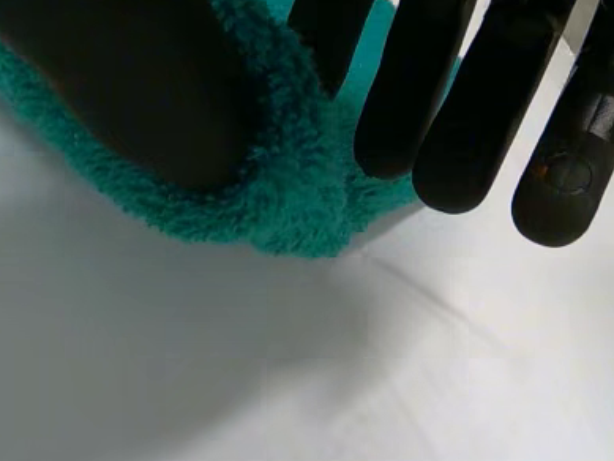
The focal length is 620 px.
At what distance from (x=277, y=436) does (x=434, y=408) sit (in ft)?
0.196

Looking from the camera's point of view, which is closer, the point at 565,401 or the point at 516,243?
the point at 565,401

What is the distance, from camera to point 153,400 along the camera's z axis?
0.433ft

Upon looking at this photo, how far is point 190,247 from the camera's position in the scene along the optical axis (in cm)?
16.1

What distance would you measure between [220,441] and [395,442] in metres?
0.053

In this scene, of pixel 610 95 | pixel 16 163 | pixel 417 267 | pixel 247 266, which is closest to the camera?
pixel 610 95

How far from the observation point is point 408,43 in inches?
5.29

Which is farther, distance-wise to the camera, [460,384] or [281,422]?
[460,384]

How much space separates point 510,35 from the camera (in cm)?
12.0

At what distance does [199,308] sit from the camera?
152mm

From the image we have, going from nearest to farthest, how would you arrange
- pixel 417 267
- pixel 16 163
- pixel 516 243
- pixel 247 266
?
pixel 16 163
pixel 247 266
pixel 417 267
pixel 516 243

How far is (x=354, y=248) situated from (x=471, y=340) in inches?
2.14

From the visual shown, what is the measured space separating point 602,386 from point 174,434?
200mm

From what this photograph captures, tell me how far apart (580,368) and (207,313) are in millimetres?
175

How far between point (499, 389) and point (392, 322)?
49mm

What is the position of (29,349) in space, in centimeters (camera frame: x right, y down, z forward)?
(-5.2, 2.3, 12.3)

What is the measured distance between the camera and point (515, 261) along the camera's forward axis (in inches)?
10.57

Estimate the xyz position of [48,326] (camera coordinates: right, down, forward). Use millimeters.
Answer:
(-51, 19, 128)

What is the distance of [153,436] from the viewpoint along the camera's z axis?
12.8cm

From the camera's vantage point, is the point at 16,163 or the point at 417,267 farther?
the point at 417,267

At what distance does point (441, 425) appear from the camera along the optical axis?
0.181m

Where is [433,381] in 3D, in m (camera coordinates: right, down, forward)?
(0.039, 0.047, 0.190)

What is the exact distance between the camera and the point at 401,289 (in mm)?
206
